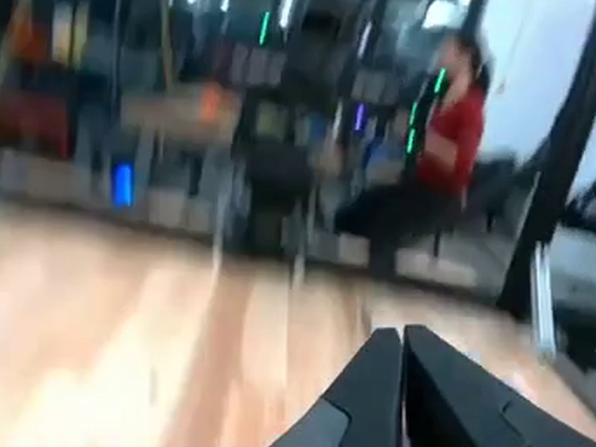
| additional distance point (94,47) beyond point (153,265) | 124 cm |
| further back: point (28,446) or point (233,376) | point (233,376) |
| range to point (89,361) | 50 cm |
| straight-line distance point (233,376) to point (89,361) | 12 cm |
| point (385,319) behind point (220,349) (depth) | 17 cm |
